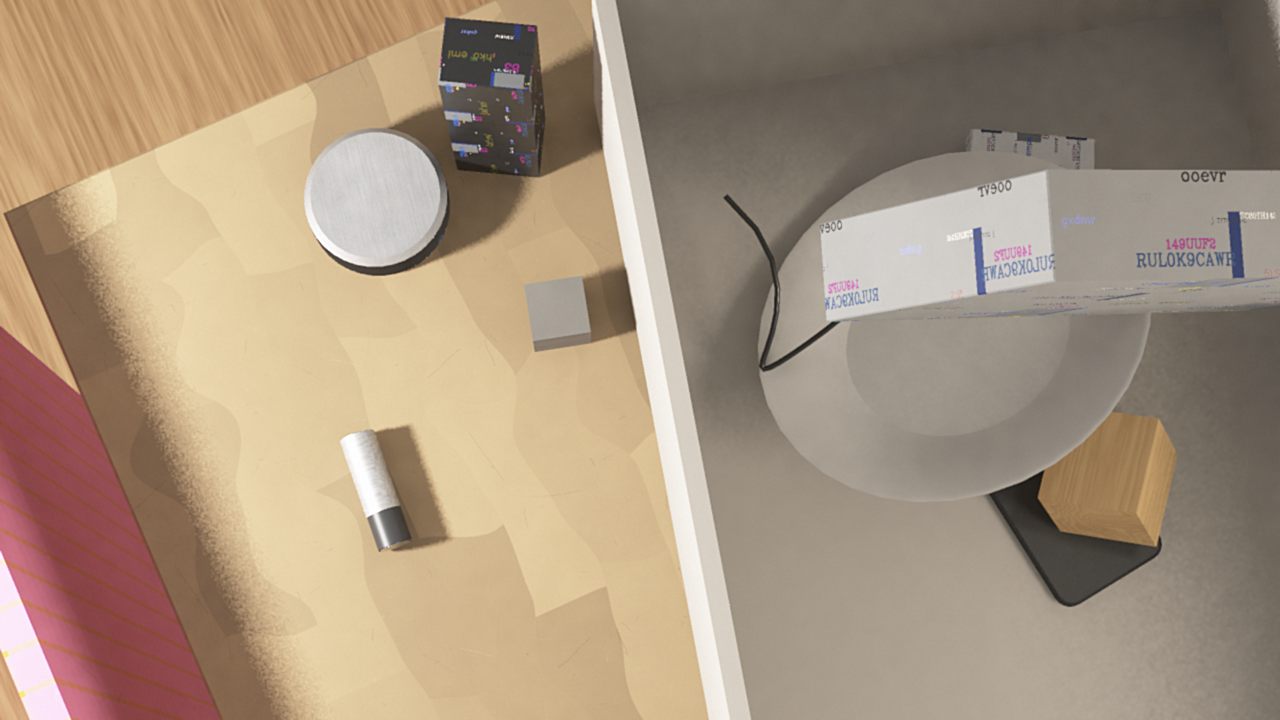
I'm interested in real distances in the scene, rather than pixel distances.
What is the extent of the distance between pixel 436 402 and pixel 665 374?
258 mm

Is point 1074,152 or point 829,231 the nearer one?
point 829,231

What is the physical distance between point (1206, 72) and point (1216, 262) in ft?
1.30

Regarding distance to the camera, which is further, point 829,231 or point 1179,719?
point 1179,719

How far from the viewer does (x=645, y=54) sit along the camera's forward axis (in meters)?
1.49

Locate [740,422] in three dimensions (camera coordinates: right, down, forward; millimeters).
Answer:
(60, 37, 1556)

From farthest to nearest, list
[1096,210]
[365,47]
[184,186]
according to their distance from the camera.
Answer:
[365,47]
[184,186]
[1096,210]

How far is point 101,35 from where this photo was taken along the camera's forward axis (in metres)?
2.31

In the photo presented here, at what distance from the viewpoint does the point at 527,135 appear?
1.49 m

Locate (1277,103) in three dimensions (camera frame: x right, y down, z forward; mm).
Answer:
(373, -150, 1525)

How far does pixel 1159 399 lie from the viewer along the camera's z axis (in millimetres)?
1562

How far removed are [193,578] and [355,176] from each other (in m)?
0.26

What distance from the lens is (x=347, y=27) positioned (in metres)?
2.31

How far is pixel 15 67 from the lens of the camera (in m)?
2.31

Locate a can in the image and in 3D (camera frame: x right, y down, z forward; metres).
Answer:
(377, 201), at (-0.156, -0.094, 1.546)

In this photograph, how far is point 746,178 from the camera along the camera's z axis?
5.198ft

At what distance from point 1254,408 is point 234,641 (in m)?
0.62

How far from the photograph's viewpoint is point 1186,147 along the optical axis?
1.59 meters
